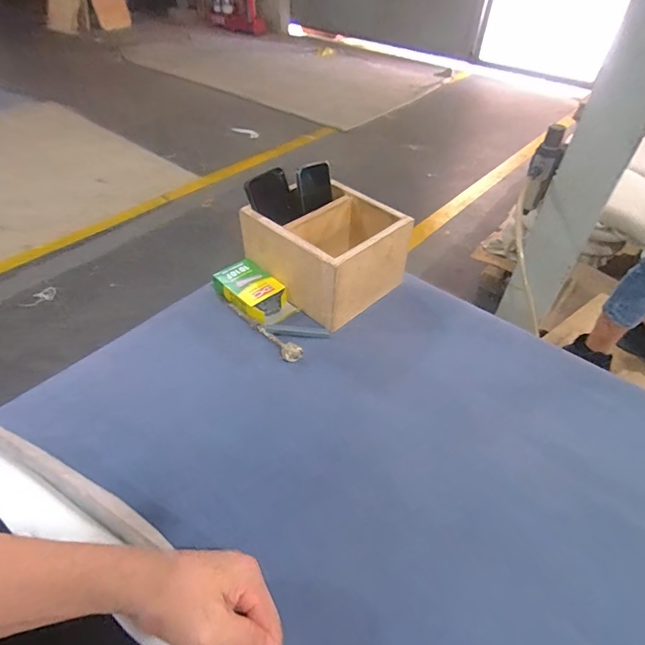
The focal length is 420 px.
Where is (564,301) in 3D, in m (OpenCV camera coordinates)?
(0.914, -0.078, 1.595)

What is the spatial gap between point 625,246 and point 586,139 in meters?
1.074

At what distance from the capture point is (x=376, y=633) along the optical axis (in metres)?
0.408

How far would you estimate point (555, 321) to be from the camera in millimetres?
1486

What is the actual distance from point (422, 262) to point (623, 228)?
862 mm

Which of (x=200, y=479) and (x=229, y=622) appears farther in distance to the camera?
(x=200, y=479)

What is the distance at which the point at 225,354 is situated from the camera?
61.9 cm

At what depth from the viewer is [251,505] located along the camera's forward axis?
47.5cm

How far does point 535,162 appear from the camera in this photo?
1.004 metres

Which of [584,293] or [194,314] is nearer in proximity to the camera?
[194,314]

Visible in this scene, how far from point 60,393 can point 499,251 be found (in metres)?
1.862

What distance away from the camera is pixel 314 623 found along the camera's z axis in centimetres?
41.2

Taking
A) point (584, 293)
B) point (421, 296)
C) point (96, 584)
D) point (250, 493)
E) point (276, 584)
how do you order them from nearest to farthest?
point (96, 584) → point (276, 584) → point (250, 493) → point (421, 296) → point (584, 293)

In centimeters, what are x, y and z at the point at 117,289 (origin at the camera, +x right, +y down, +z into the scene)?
(-94.9, -15.2, 196.2)

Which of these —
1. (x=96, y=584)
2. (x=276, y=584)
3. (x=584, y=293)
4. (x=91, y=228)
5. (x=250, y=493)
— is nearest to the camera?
(x=96, y=584)

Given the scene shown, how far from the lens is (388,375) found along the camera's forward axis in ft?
2.002

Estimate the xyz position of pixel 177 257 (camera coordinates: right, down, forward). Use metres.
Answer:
(-0.716, -0.322, 2.092)

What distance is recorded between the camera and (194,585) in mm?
316

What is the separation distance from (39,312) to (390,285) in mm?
1719

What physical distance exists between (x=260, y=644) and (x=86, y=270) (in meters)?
1.990

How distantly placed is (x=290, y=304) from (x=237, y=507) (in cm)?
34.3

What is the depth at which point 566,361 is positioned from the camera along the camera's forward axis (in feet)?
2.080

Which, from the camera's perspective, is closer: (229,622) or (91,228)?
(229,622)
